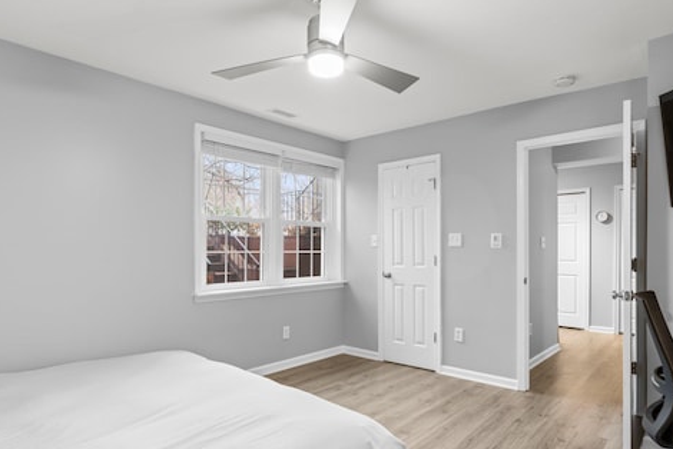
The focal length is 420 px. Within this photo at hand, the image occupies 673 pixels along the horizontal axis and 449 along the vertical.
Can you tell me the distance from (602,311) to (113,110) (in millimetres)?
6442

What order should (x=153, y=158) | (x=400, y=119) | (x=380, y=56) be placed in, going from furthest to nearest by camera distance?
(x=400, y=119)
(x=153, y=158)
(x=380, y=56)

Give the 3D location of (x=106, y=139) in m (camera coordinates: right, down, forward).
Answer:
(-1.65, -0.60, 3.15)

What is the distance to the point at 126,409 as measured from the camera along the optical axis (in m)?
1.93

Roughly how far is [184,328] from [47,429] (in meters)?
1.76

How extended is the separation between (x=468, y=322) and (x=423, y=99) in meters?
2.08

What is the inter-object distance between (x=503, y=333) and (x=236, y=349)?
2412 millimetres

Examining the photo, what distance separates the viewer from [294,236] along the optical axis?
462 centimetres

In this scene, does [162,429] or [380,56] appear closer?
[162,429]

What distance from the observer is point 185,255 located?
3.55 m

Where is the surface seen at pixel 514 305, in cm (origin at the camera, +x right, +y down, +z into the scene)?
(157, 72, 364)

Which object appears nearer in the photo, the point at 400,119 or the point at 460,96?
the point at 460,96

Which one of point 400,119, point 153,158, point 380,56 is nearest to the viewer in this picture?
point 380,56

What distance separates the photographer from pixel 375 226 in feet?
15.5

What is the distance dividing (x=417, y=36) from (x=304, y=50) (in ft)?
2.38

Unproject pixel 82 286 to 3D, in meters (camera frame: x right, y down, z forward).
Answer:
(-1.74, 0.44, 2.95)

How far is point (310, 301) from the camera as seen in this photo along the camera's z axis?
4.53 meters

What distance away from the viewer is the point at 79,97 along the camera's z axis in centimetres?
303

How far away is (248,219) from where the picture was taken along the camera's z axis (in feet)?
13.6

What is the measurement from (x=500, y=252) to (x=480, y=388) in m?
1.23

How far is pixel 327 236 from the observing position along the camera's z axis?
4.98m

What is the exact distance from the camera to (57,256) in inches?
113

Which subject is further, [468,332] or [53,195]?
[468,332]
